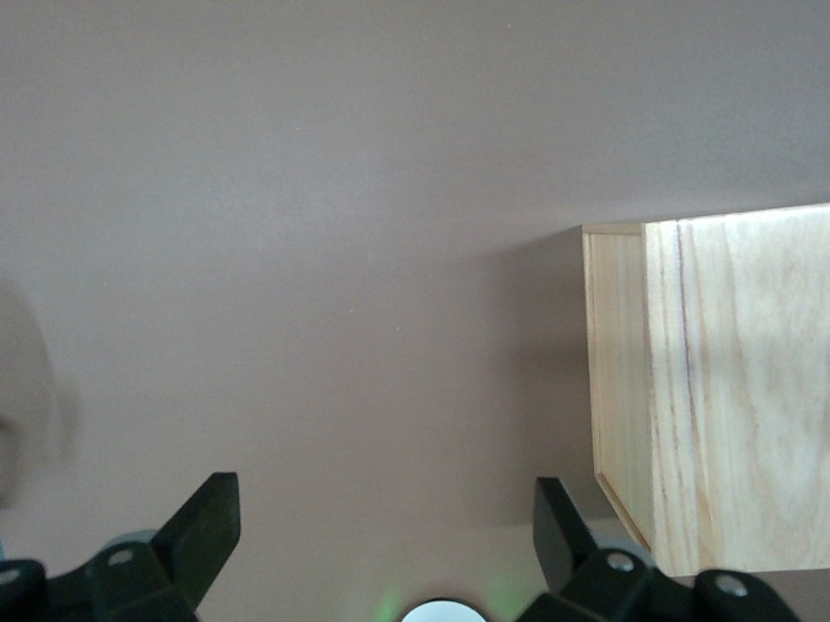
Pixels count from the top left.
Measured from the camera, the block is 435 millimeters away.
To line the gripper up with the block, it needs to move 263 millimeters right.
In the camera picture, the jaws need to travel toward the block by going up.
